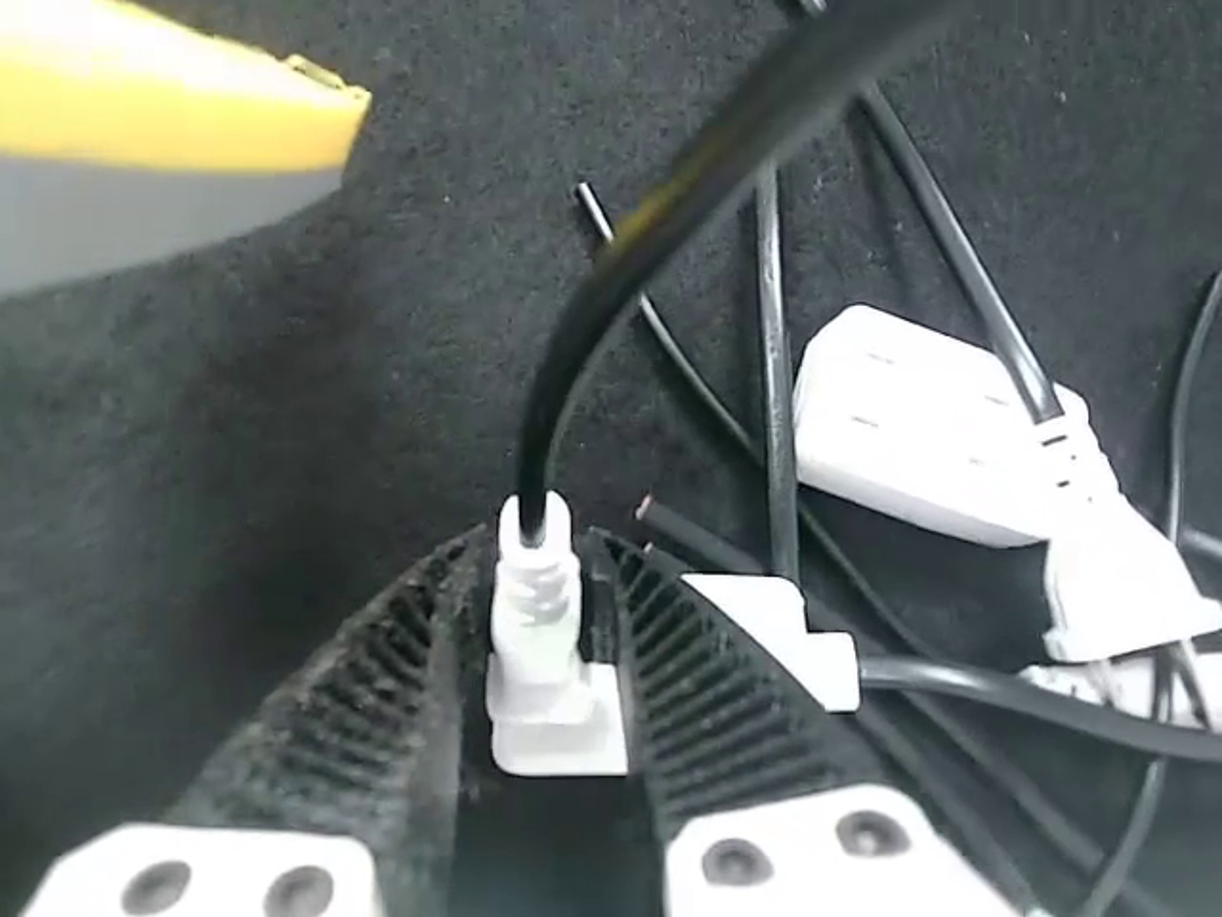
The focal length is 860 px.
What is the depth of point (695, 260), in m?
0.169
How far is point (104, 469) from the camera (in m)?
0.153
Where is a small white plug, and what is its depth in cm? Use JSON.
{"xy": [554, 702], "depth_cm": 12.4}
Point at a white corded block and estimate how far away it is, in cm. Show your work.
Position in the image: (909, 415)
Edge pixels: (798, 380), (1041, 472)
Size in pixels = √((1041 − 798)² + (472 − 380)²) = 260 px
Physical size ≈ 4.3 cm
Depth = focal length × physical size / size in pixels = 860 × 4.3 / 260 = 14.2 cm
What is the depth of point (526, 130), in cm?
17.1
